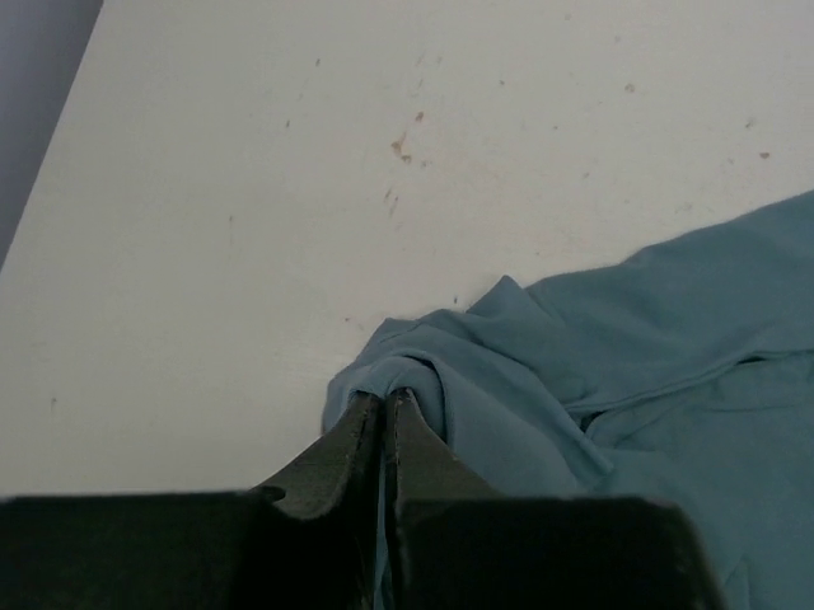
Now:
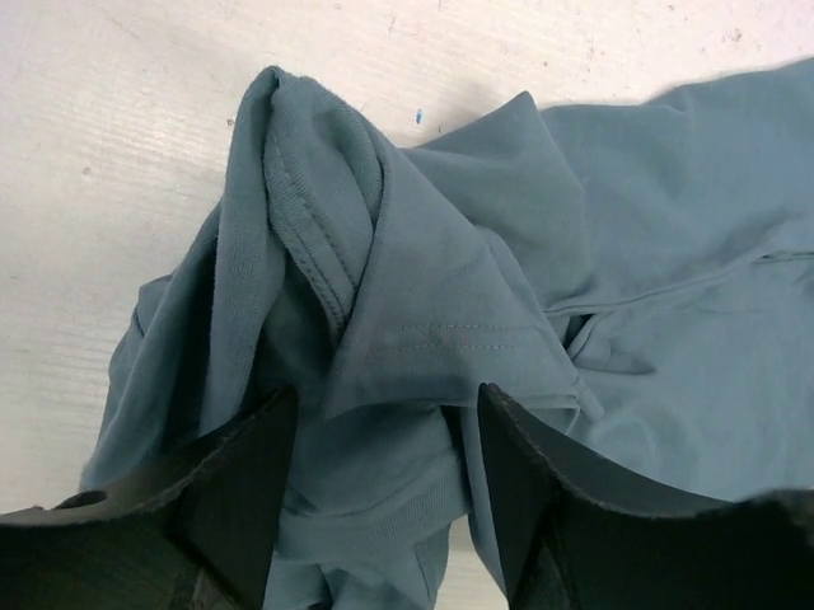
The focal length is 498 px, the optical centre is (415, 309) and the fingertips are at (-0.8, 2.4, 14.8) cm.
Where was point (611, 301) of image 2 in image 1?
[604, 402]
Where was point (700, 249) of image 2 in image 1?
[685, 359]
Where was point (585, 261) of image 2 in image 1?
[584, 376]
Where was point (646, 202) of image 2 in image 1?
[632, 330]
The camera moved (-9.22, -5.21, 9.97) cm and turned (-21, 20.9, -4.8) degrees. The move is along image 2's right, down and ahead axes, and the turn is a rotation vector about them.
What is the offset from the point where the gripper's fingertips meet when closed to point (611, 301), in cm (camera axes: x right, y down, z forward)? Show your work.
Match in image 1: (604, 402)
Lens distortion: small
Without the rotation = (604, 402) rotated by (21, -20.9, 4.8) degrees = (412, 223)
Shift in x = 412 - 611 = -199 px
Pixels from centre = 412 - 415 = -3 px
Depth = (focal length * move right - pixels from centre * move ahead) / shift = (498 * (-9.22) - (-3) * 9.97) / (-199) = (-4591.56 - (-29.91)) / (-199) = -4561.65 / (-199) = 22.9 cm
Right of the camera = (x - centre x) * depth / focal length = (611 - 415) * 22.9 / 498 = 9.0 cm
Down from the camera = (y - centre y) * depth / focal length = (301 - 309) * 22.9 / 498 = -0.4 cm
Offset = (right, down, depth) - fingertips = (9.0, -0.4, 22.9) - (-0.8, 2.4, 14.8) = (9.8, -2.8, 8.1) cm
Between the fingers? no
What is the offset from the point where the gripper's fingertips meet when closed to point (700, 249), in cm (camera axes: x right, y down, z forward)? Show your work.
Match in image 1: (685, 359)
Lens distortion: small
Without the rotation = (685, 359) rotated by (21, -20.9, 4.8) degrees = (486, 190)
Shift in x = 486 - 700 = -214 px
Pixels from centre = 486 - 415 = 71 px
Depth = (focal length * move right - pixels from centre * move ahead) / shift = (498 * (-9.22) - 71 * 9.97) / (-214) = (-4591.56 - 707.87) / (-214) = -5299.43 / (-214) = 24.8 cm
Right of the camera ~ 14.4 cm
Down from the camera ~ -3.0 cm
Offset = (right, down, depth) - fingertips = (14.4, -3.0, 24.8) - (-0.8, 2.4, 14.8) = (15.2, -5.4, 10.0) cm
Between the fingers? no
